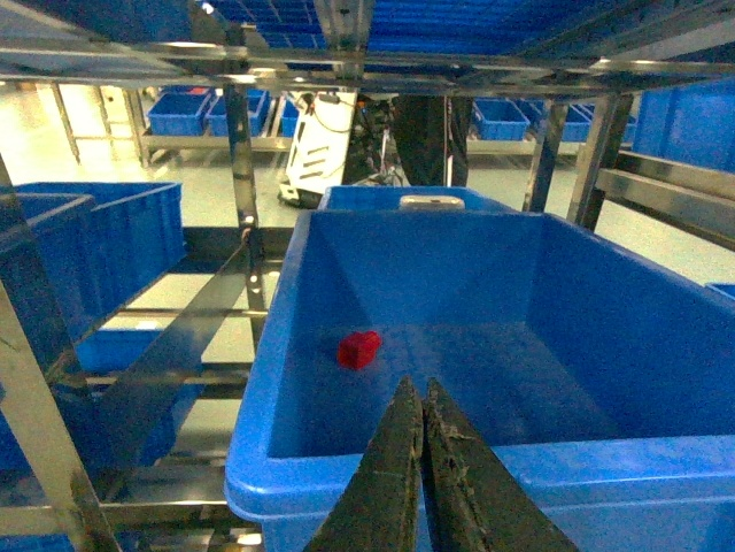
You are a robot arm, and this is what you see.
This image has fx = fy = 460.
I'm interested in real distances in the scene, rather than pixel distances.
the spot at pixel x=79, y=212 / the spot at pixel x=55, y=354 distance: 32.9 centimeters.
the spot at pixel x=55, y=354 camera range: 32.5 centimeters.
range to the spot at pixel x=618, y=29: 40.2 centimeters.
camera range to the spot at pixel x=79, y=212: 58.0 centimeters.
